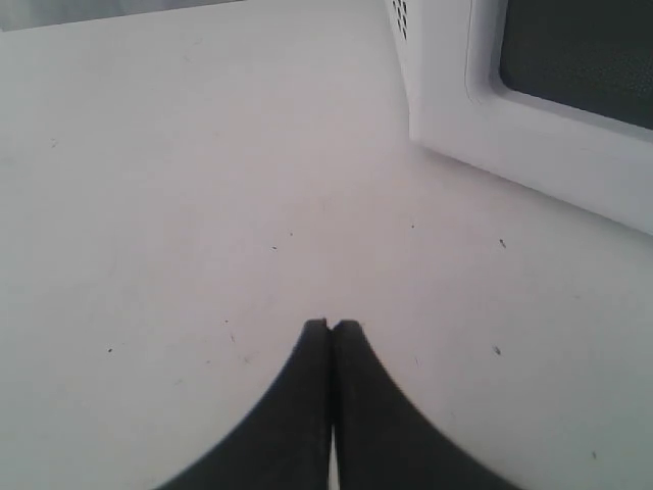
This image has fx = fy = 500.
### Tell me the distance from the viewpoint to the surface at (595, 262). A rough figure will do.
29 cm

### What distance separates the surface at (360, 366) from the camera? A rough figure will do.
9 cm

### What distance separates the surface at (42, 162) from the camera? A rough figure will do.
43 cm

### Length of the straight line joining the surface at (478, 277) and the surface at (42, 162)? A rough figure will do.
37 cm

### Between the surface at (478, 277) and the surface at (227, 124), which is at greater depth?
the surface at (227, 124)

